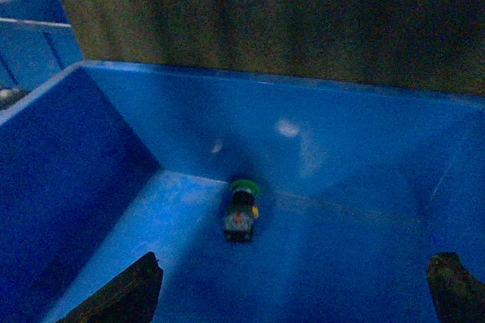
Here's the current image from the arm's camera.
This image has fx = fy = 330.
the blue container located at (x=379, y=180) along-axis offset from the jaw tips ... 0.252 meters.
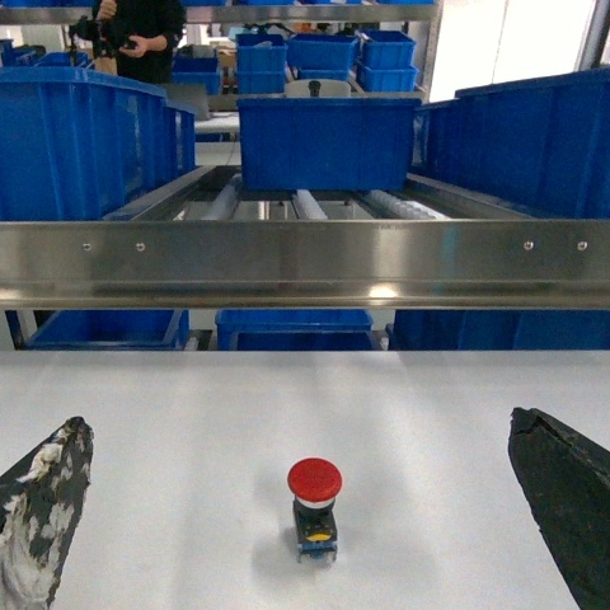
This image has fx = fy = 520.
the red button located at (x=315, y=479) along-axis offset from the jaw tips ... 0.179 meters.
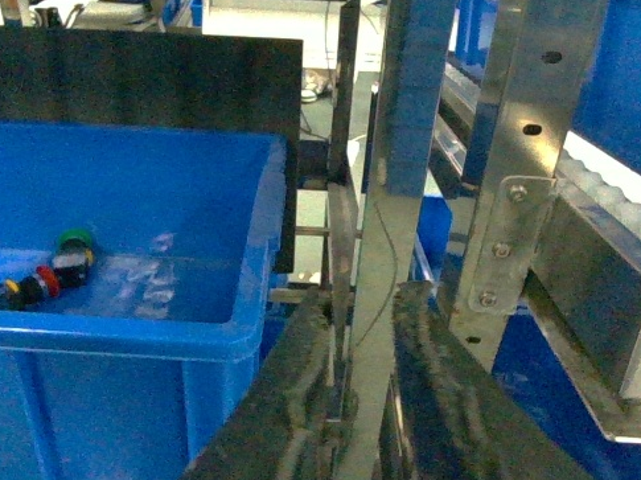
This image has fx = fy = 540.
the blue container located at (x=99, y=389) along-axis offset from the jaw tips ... 0.127 meters.
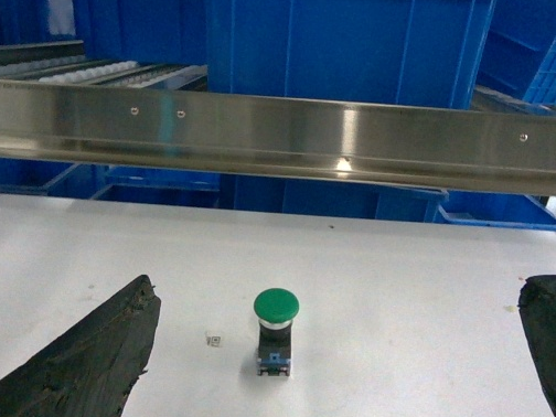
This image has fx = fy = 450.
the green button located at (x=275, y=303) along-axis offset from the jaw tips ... 0.198 meters.
